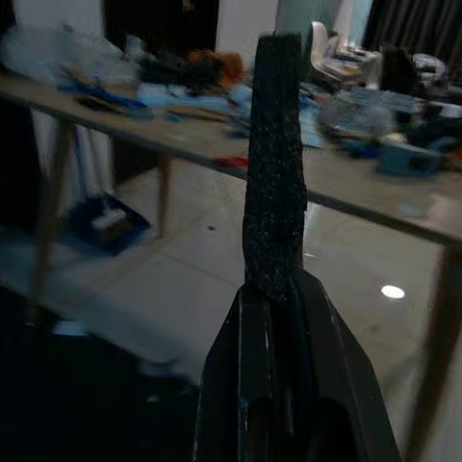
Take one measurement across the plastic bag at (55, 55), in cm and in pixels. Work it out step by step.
Physical size: about 28.0 cm
Endpoints: (0, 54), (120, 57)
Apparent size = sqrt((120 - 0)^2 + (57 - 54)^2) = 120 px
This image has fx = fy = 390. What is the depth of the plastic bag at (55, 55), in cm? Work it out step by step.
Distance = focal length * physical size / apparent size = 390 * 28.0 / 120 = 91.0 cm
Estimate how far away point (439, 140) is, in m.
0.670
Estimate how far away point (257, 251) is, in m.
0.108
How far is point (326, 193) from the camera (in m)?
0.573
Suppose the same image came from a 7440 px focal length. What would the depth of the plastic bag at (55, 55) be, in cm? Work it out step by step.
Distance = focal length * physical size / apparent size = 7440 * 28.0 / 120 = 1736.0 cm
